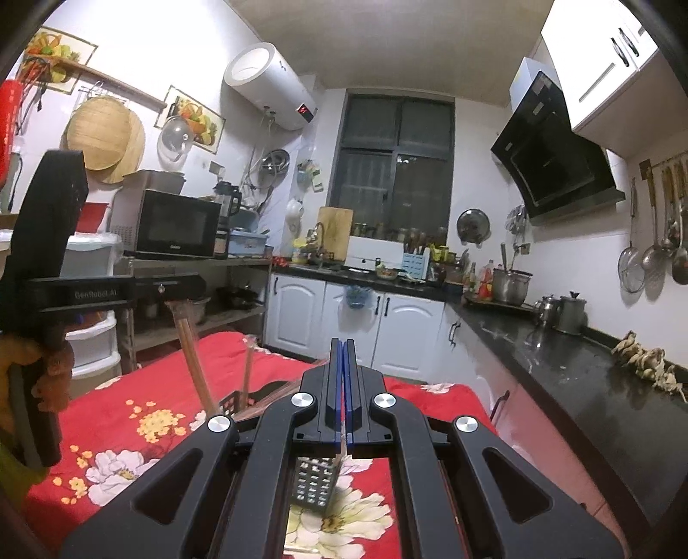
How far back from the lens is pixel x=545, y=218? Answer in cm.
117.6 cm.

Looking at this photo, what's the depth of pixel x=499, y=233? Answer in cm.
198.1 cm.

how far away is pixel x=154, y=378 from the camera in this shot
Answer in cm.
Looks like 45.9 cm.

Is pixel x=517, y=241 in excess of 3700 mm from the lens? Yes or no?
No.

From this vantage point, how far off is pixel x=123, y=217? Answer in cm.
It's roughly 85.4 cm from the lens.

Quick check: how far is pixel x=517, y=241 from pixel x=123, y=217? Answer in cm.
That's roughly 249.4 cm.

